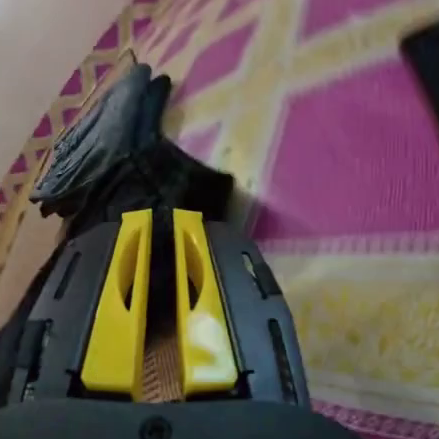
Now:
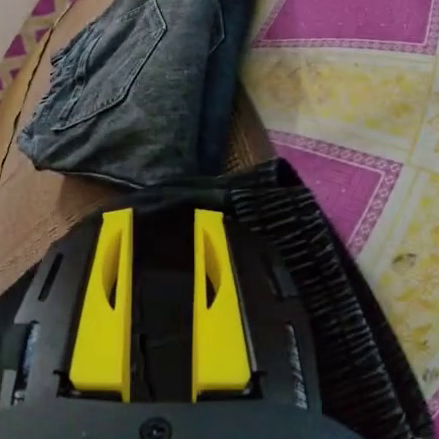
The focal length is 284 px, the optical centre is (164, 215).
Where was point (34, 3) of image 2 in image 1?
[34, 126]
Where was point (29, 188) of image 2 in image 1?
[36, 253]
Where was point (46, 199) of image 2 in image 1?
[51, 251]
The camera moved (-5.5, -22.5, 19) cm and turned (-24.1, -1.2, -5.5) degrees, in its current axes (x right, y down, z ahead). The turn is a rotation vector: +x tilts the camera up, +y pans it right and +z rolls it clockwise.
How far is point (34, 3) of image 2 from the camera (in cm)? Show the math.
Match in image 1: (34, 126)
Lens distortion: too large to triangulate
Estimated depth: about 151.2 cm
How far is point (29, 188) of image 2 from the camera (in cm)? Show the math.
Match in image 1: (36, 253)
Lens distortion: too large to triangulate
Estimated depth: about 70.0 cm
